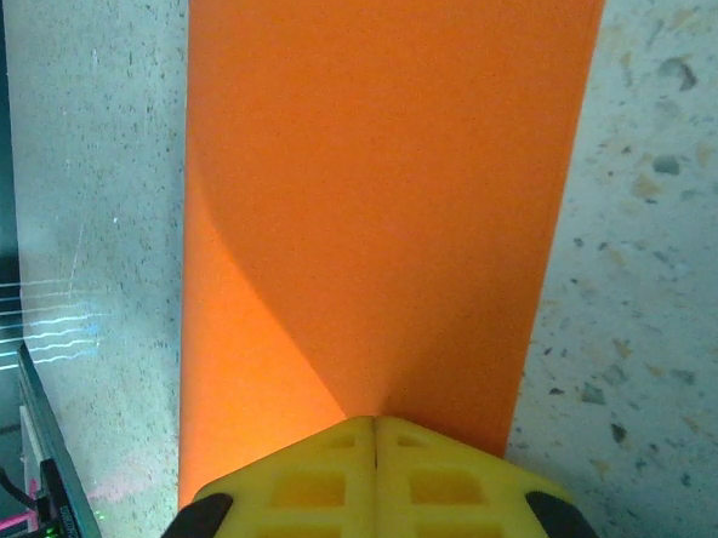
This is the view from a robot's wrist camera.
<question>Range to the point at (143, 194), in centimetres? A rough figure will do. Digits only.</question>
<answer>20</answer>
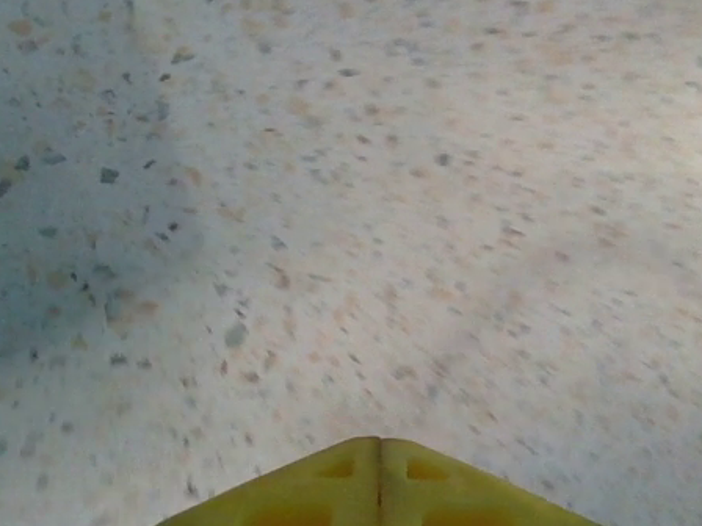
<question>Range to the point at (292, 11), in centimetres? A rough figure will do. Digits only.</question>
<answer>12</answer>
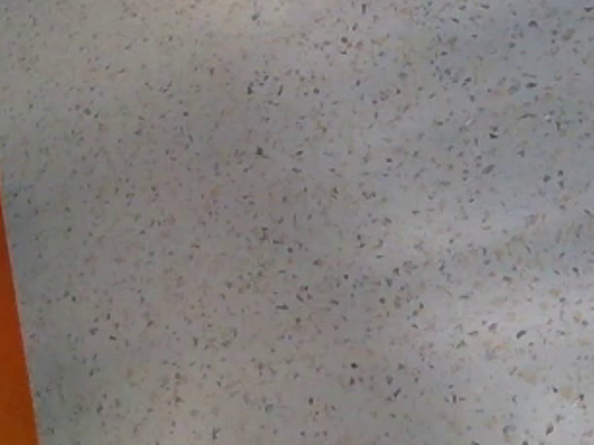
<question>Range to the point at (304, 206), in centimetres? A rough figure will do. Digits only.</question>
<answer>31</answer>
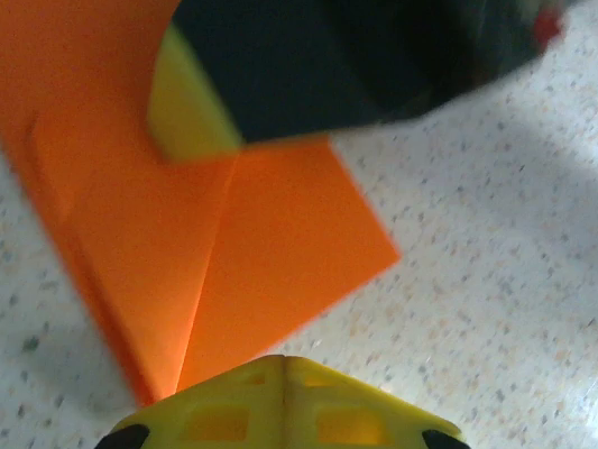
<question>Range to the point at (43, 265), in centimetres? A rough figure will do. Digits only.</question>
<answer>11</answer>
